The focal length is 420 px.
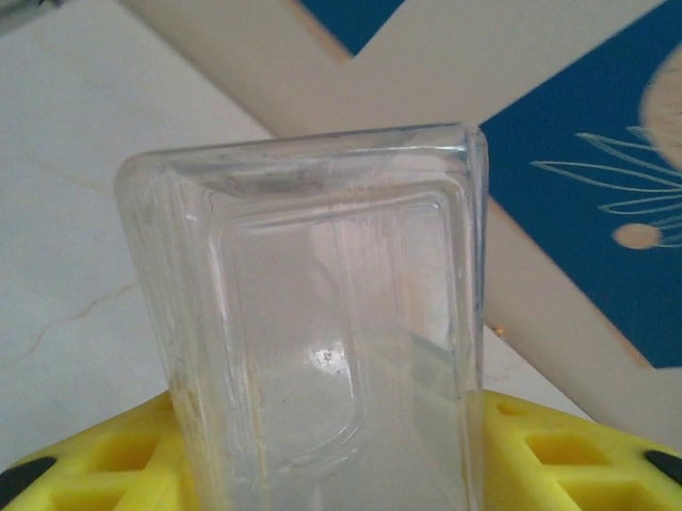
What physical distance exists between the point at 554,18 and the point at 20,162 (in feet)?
1.366

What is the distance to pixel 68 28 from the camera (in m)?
0.377

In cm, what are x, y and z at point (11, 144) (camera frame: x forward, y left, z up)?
(32.1, 25.6, 8.6)

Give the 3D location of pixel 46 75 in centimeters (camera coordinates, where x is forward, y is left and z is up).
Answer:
(35.2, 25.1, 15.3)

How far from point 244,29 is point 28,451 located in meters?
0.391

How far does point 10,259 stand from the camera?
29.9cm

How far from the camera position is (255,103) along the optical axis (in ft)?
1.533

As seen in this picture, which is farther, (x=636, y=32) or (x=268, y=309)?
(x=636, y=32)

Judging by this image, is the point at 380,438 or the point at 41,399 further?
the point at 41,399

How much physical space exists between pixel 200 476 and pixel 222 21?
44.7 cm

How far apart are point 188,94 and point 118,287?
213 millimetres

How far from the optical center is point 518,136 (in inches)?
14.92

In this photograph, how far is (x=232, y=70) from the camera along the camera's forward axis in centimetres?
44.8

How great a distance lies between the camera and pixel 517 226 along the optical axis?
45.5 centimetres

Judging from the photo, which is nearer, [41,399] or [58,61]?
[41,399]

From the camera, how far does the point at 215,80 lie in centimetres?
46.4

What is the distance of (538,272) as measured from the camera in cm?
49.1
